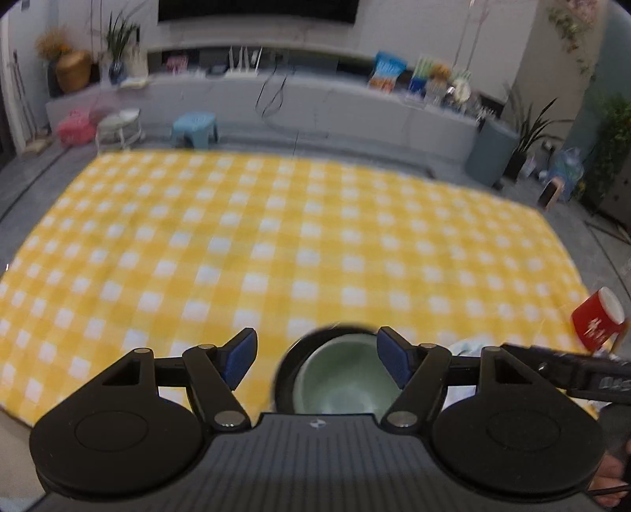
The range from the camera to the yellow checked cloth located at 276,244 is 423 mm.
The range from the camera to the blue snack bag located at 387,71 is 1516 mm.
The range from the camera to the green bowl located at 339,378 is 237 mm.
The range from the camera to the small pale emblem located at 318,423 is 58 mm.
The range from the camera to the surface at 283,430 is 56 mm.
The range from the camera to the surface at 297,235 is 441 mm.
